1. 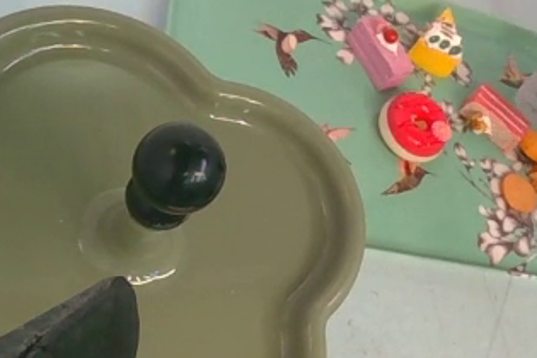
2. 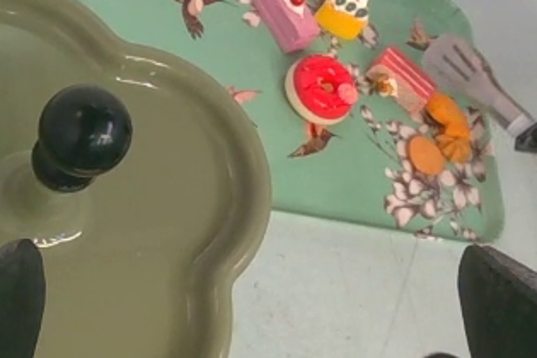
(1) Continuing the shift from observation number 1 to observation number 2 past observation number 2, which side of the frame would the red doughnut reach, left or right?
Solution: left
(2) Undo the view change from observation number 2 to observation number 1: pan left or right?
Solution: right
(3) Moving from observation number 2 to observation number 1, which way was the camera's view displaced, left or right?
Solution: left
